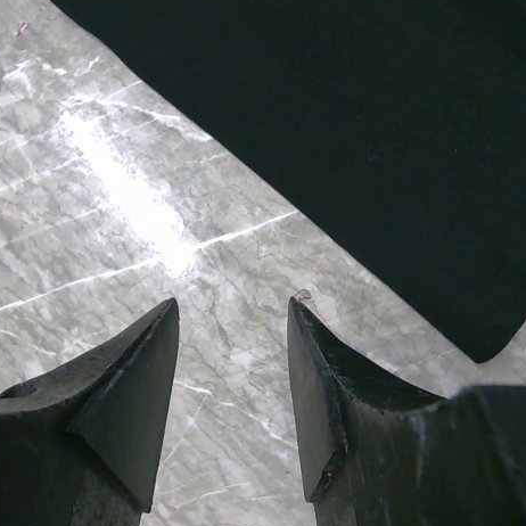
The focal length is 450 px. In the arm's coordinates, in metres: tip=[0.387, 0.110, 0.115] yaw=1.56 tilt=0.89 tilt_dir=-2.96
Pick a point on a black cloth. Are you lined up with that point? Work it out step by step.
Black cloth: at (426, 118)
Where the gripper would land, going straight down: (282, 287)
Offset right in the picture ≈ 0.075 m
Offset up in the picture ≈ 0.087 m
Picture right, in the arm's axes = (cos(yaw), sin(yaw)) = (cos(1.56), sin(1.56)) = (0.011, 1.000)
Picture up, in the arm's axes = (-sin(yaw), cos(yaw)) = (-1.000, 0.011)
Move = offset right × picture right + offset up × picture up = 0.075 × (0.011, 1.000) + 0.087 × (-1.000, 0.011) = (-0.086, 0.076) m
Target = tip + move = (0.387, 0.110) + (-0.086, 0.076) = (0.301, 0.186) m
Distance to move = √((-0.086)² + 0.076²) = 0.115 m
Lined up (within 0.02 m)? 0.115 ≥ 0.02, so no
